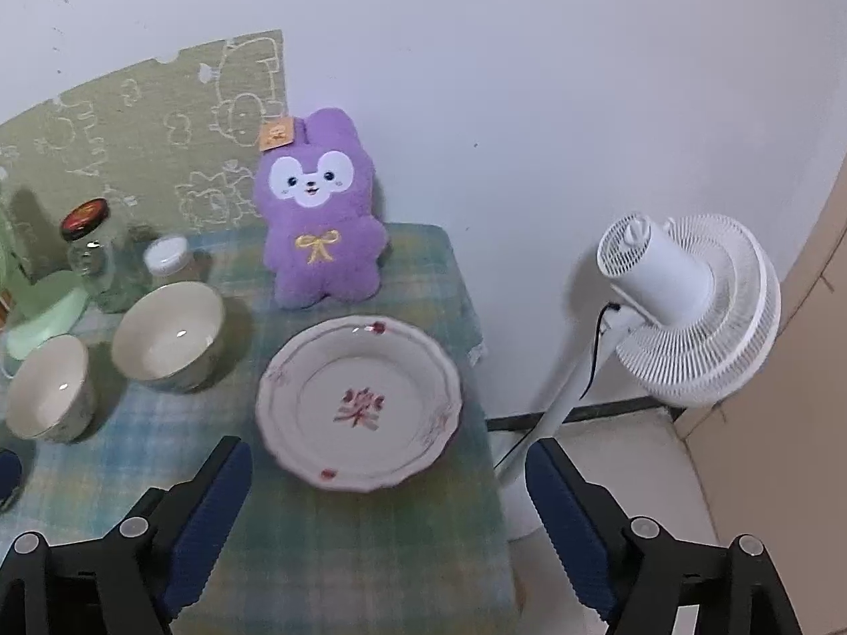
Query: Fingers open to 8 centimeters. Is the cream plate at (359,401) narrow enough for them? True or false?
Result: False.
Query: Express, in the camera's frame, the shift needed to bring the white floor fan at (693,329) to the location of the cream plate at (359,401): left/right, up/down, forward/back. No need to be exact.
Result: Left: 42 centimeters, down: 7 centimeters, back: 6 centimeters.
